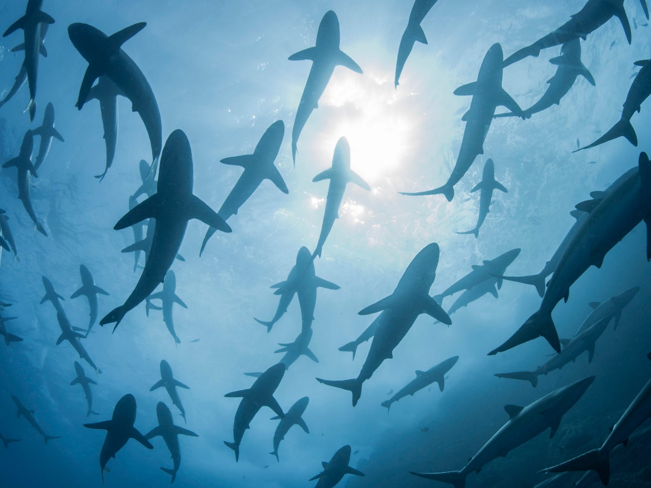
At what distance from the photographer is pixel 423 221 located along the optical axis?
19.9m

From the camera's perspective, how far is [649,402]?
4048mm

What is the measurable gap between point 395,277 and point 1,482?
261 feet

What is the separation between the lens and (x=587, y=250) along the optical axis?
3.44 meters

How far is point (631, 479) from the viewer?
9.39m

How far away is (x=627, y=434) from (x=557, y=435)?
12757 mm

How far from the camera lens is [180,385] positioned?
14007 millimetres

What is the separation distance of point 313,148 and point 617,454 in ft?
50.8

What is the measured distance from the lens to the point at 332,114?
14.5m

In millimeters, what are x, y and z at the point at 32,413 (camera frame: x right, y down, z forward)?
(-21156, 12410, 26285)

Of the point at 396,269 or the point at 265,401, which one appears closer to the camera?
the point at 265,401

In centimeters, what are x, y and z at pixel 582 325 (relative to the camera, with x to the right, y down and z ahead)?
(797, 248, 898)

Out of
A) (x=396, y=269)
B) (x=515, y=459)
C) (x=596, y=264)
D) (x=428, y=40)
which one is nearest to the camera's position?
(x=596, y=264)

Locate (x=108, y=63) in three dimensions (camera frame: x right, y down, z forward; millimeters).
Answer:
(-3224, -2759, 5259)

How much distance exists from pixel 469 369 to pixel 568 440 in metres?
19.9

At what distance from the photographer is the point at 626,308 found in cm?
1581

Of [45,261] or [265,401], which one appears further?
[45,261]

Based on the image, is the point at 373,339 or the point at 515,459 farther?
the point at 515,459

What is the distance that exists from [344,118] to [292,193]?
4.95m

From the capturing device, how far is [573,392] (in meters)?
4.91

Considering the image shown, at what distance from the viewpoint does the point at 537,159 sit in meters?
17.8

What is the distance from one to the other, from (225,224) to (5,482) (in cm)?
8601

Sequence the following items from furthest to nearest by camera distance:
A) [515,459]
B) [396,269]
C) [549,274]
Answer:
1. [396,269]
2. [515,459]
3. [549,274]
